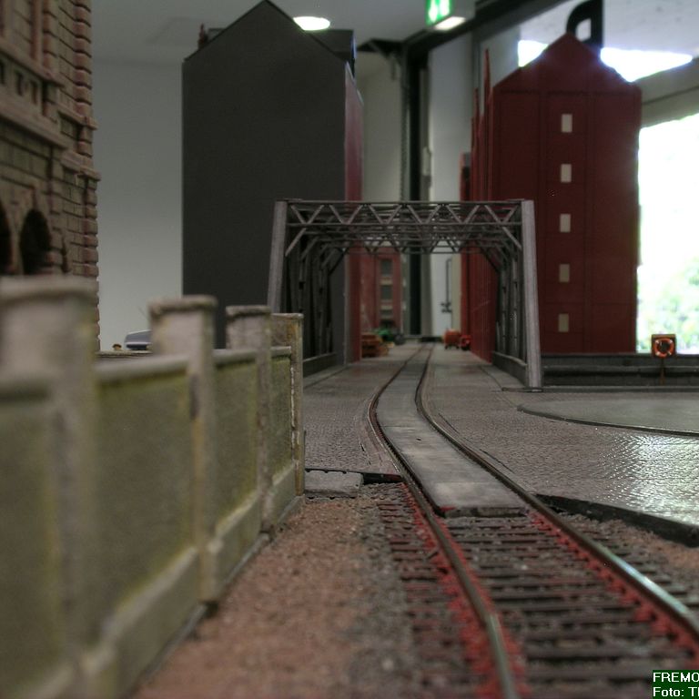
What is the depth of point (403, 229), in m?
0.732
